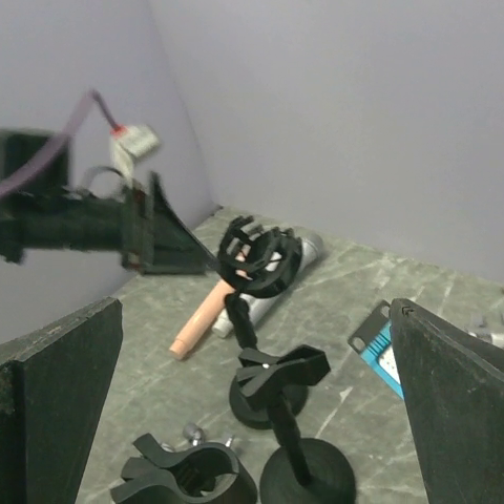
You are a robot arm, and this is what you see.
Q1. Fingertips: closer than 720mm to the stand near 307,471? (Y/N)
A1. Y

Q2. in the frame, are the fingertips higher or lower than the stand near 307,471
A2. higher

